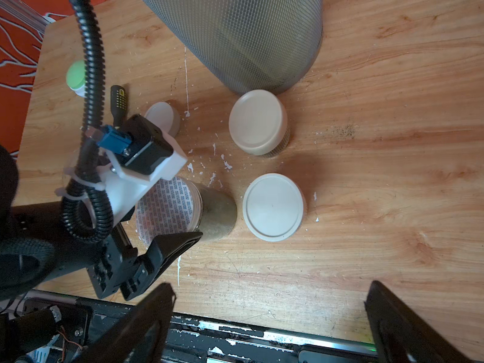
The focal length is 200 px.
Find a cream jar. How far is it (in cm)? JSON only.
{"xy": [272, 207], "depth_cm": 25.5}
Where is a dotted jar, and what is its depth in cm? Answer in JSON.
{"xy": [168, 207], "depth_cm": 23.7}
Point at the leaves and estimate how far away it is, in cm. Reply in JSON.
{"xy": [218, 213], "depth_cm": 28.0}
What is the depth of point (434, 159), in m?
0.28
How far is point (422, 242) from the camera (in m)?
0.27
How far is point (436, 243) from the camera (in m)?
0.27
